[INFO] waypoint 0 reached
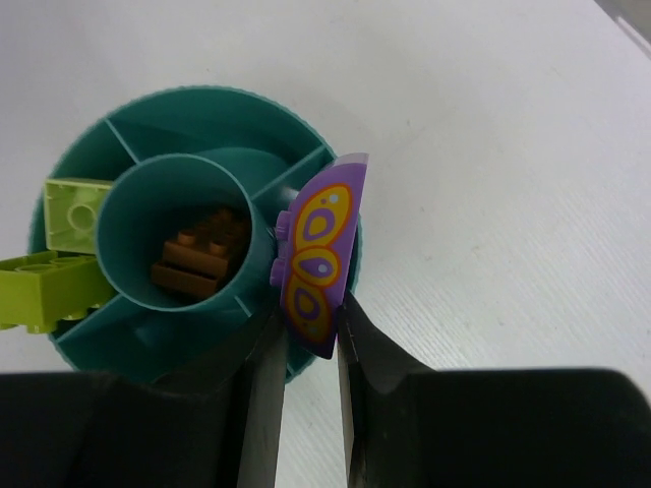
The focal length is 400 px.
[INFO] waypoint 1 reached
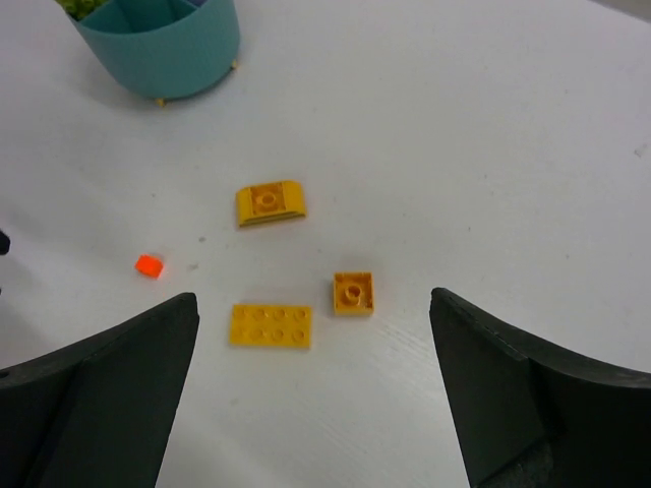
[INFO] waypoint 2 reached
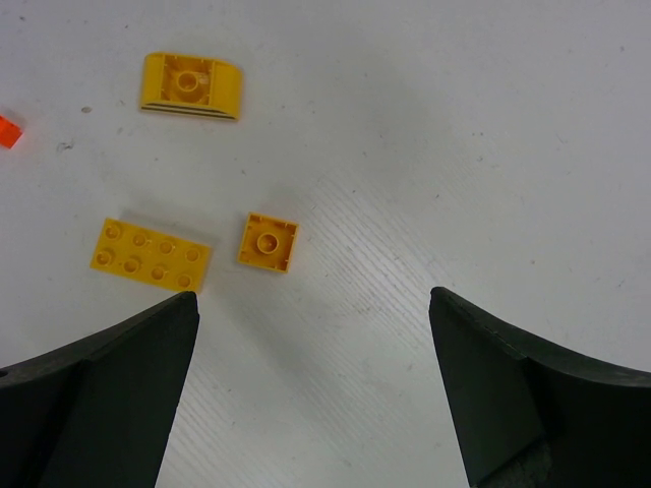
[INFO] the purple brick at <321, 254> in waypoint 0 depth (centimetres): 12
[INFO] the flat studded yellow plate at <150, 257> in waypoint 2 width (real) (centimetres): 3
